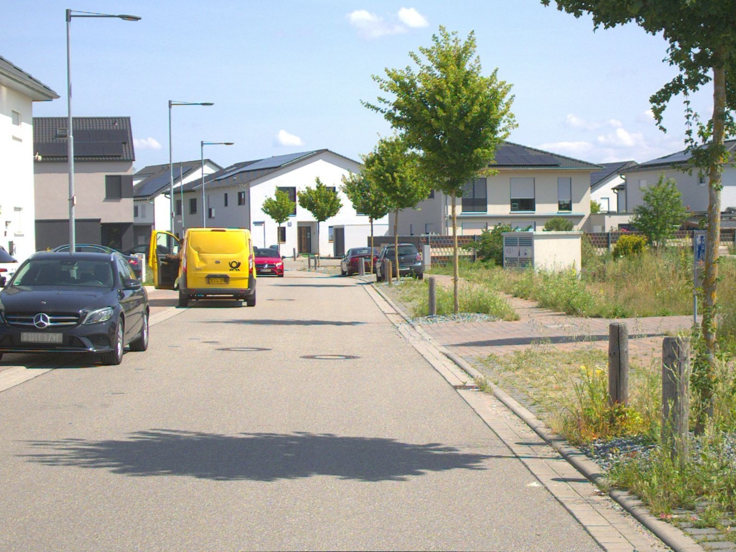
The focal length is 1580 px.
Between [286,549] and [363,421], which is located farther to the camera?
[363,421]

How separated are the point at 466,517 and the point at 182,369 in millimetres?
11167

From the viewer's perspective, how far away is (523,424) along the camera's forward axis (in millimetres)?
13848

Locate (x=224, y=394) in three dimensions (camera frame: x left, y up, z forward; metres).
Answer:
(1.49, -1.22, 16.37)

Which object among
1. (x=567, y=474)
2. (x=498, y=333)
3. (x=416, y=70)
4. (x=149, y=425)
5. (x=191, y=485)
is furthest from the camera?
(x=416, y=70)

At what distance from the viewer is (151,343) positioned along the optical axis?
2296 centimetres

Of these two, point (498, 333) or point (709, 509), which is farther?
point (498, 333)

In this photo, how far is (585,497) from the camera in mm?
9771

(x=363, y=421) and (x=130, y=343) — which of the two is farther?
(x=130, y=343)

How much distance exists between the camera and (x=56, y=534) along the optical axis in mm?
8335

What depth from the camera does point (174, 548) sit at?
8.04 m

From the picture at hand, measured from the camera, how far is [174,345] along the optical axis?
80.9 feet

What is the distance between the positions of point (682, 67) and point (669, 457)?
3.17m

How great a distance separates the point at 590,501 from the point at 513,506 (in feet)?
1.82

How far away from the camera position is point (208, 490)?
9793 mm

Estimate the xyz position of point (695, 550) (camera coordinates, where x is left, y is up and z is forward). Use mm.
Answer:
(-1652, -1373, 7957)

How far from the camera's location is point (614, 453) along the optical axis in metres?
11.2

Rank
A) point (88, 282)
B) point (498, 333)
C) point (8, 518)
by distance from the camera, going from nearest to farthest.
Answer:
point (8, 518) → point (88, 282) → point (498, 333)

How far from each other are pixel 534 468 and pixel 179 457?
2.56 m

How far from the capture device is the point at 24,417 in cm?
1399

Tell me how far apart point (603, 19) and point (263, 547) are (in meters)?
5.05

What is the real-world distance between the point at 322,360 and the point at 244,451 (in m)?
9.57

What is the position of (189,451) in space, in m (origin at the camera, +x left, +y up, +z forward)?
(1.33, -1.30, 11.77)
